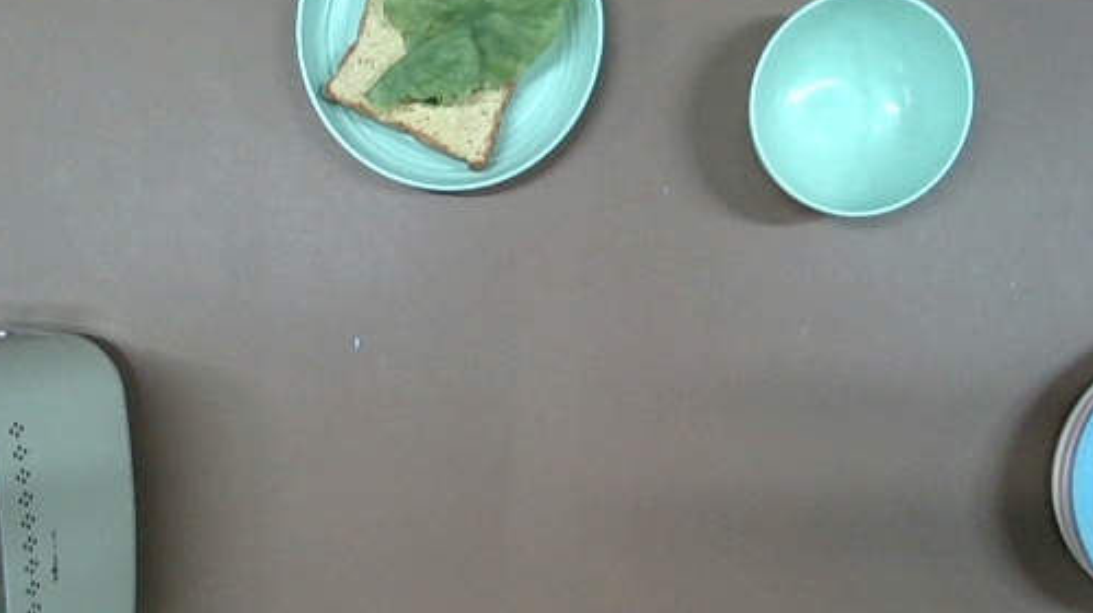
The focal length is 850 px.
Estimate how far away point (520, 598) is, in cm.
62.3
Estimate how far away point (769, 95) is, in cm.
54.3
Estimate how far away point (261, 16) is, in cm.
57.3
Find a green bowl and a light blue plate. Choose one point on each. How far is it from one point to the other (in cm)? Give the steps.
Green bowl: at (861, 82), depth ≈ 54.9 cm
Light blue plate: at (555, 88), depth ≈ 56.3 cm
Offset across the image ≈ 19.9 cm
Depth offset = 56.3 − 54.9 = 1.4 cm
Straight-line distance = √(offset across the image² + depth offset²) = √(19.9² + 1.4²) = 19.9 cm
